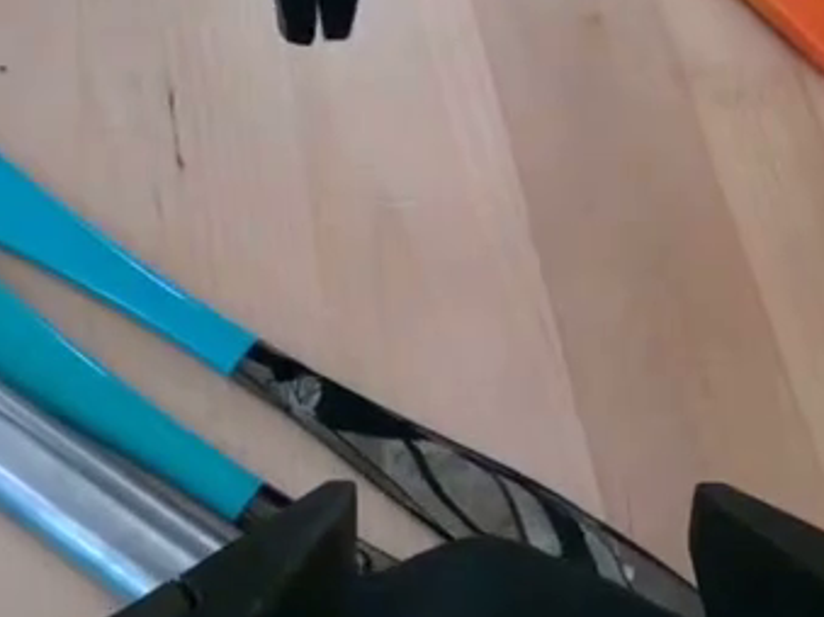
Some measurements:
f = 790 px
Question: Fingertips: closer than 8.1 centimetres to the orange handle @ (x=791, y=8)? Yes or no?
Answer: no

